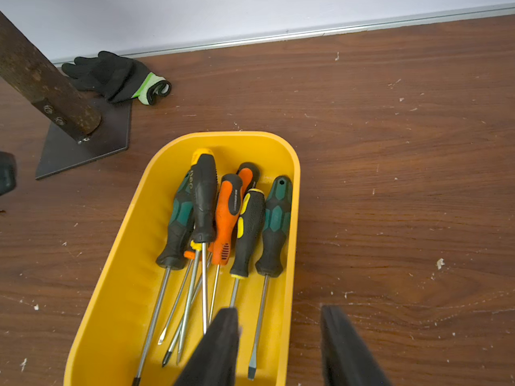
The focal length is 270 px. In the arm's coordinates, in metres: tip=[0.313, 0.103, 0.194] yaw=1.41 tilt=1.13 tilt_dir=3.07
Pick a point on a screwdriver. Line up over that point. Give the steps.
Screwdriver: pixel (280, 196)
Going straight down, the gripper lands at: (306, 365)
Gap right in the picture ≈ -0.014 m
Gap up in the picture ≈ 0.140 m
Picture right, in the arm's axes = (cos(yaw), sin(yaw)) = (cos(1.41), sin(1.41)) = (0.160, 0.987)
Picture up, in the arm's axes = (-sin(yaw), cos(yaw)) = (-0.987, 0.160)
Move = gap right × picture right + gap up × picture up = -0.014 × (0.160, 0.987) + 0.140 × (-0.987, 0.160) = (-0.140, 0.009) m
Target = tip + move = (0.313, 0.103) + (-0.140, 0.009) = (0.173, 0.112) m
Distance to move = √((-0.140)² + 0.009²) = 0.140 m
Lined up to begin with (within 0.02 m)? 0.140 ≥ 0.02, so no
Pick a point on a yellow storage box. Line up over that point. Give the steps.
Yellow storage box: pixel (102, 361)
Going straight down, the gripper lands at: (306, 365)
Gap right in the picture ≈ -0.166 m
Gap up in the picture ≈ 0.000 m
Picture right, in the arm's axes = (cos(yaw), sin(yaw)) = (cos(1.41), sin(1.41)) = (0.160, 0.987)
Picture up, in the arm's axes = (-sin(yaw), cos(yaw)) = (-0.987, 0.160)
Move = gap right × picture right + gap up × picture up = -0.166 × (0.160, 0.987) + 0.000 × (-0.987, 0.160) = (-0.027, -0.164) m
Target = tip + move = (0.313, 0.103) + (-0.027, -0.164) = (0.286, -0.061) m
Distance to move = √((-0.027)² + (-0.164)²) = 0.166 m
Lined up to begin with (within 0.02 m)? 0.166 ≥ 0.02, so no
